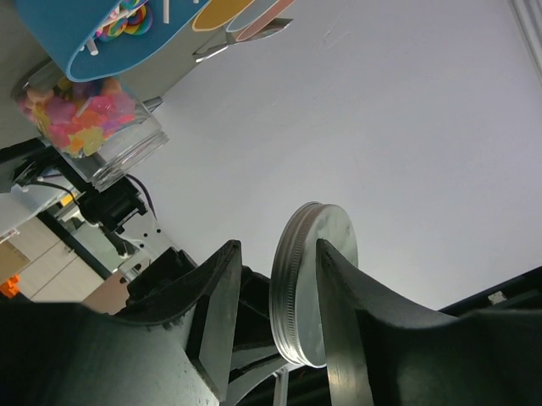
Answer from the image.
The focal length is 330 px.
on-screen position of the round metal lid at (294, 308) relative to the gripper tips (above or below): below
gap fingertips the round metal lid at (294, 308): 3 cm
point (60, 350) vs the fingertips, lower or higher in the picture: lower
